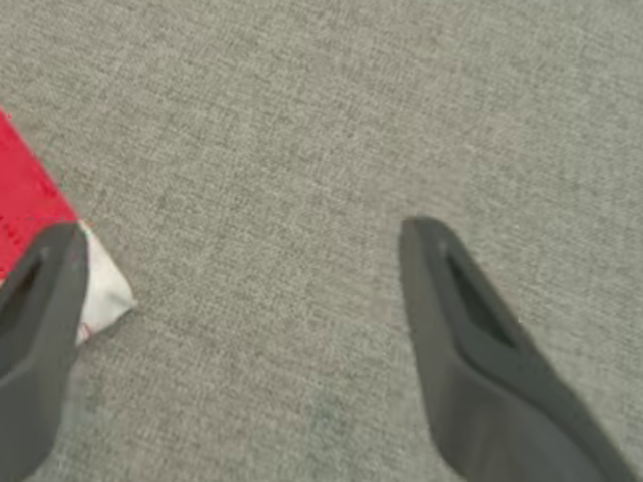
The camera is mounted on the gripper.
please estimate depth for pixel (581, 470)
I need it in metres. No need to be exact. 0.07 metres.
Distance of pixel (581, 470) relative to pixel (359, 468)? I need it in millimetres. 85 millimetres.
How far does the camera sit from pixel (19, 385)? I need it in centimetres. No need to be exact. 8 centimetres.
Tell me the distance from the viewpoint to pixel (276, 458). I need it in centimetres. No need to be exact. 15 centimetres.
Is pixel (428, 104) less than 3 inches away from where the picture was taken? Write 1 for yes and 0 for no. 0
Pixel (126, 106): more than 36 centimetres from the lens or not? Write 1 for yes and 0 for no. 0
